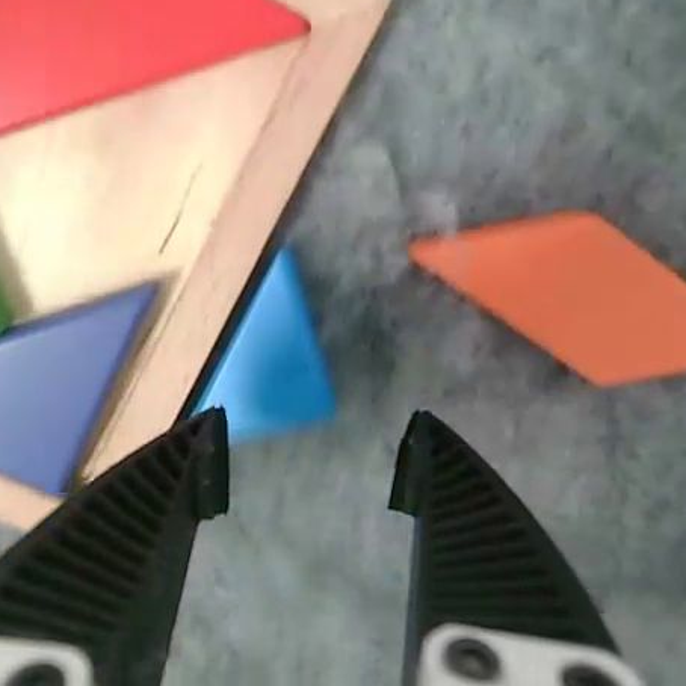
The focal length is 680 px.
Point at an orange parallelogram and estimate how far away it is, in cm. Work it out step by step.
Pixel: (576, 295)
Opposite edges: (545, 351), (623, 234)
Size in the image = √((623 - 545)² + (351 - 234)²) = 141 px
Actual size ≈ 2.6 cm
Distance from the camera = focal length × actual size / size in the image = 680 × 2.6 / 141 = 12.5 cm
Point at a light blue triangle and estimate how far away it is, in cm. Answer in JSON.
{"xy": [266, 366], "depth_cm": 13.4}
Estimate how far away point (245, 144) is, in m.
0.128
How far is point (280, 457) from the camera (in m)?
0.147
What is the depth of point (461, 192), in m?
0.133
